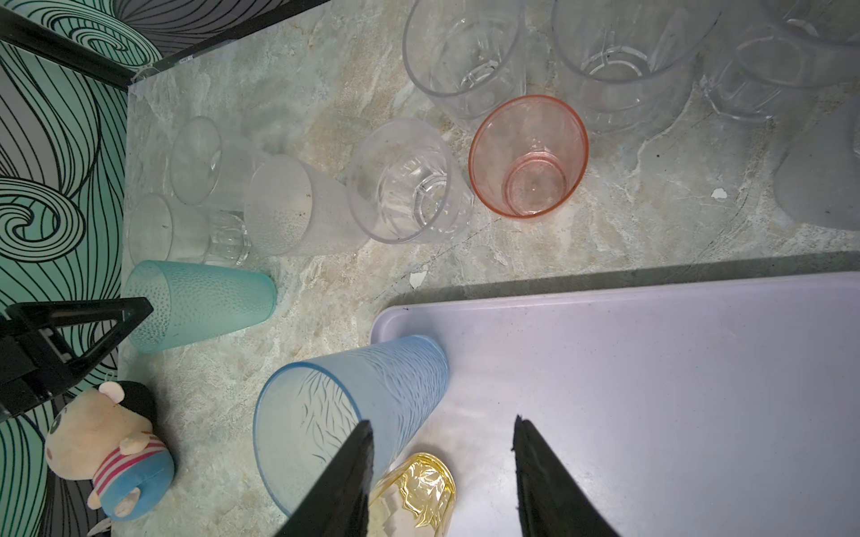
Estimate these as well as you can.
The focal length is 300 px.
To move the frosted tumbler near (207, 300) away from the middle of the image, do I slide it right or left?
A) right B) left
B
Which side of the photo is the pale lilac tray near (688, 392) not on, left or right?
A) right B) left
B
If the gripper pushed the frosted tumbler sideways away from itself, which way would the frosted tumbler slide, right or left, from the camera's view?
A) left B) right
A
